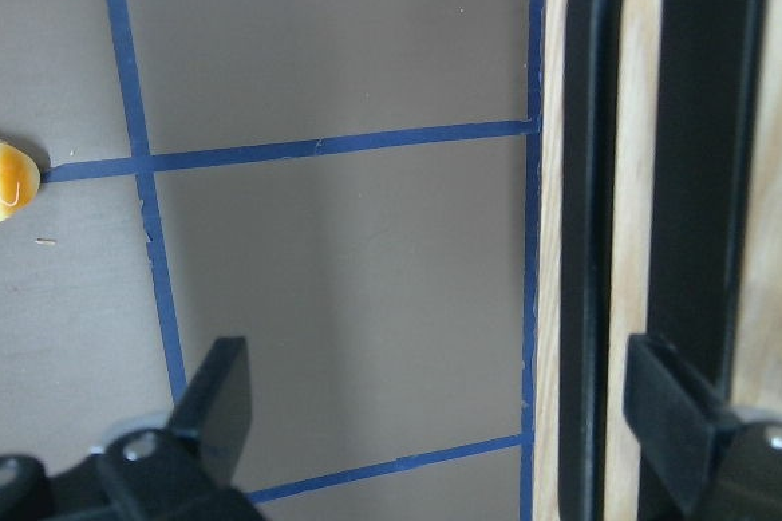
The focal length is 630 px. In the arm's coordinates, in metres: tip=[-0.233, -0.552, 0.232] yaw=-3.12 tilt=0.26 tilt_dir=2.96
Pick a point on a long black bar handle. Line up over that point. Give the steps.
Long black bar handle: pixel (592, 24)
Spot straight below the gripper: (321, 169)
Gap right in the image ≈ 0.026 m
Gap up in the image ≈ 0.078 m
Image right, in the arm's axes = (cos(yaw), sin(yaw)) = (cos(-3.12), sin(-3.12)) = (-1.000, -0.022)
Image up, in the arm's axes = (-sin(yaw), cos(yaw)) = (0.022, -1.000)
Move = gap right × image right + gap up × image up = 0.026 × (-1.000, -0.022) + 0.078 × (0.022, -1.000) = (-0.024, -0.079) m
Goal = tip + move = (-0.233, -0.552) + (-0.024, -0.079) = (-0.257, -0.631) m
Length of the move = √((-0.024)² + (-0.079)²) = 0.083 m
Lined up before the move (within 0.02 m)? 0.083 ≥ 0.02, so no
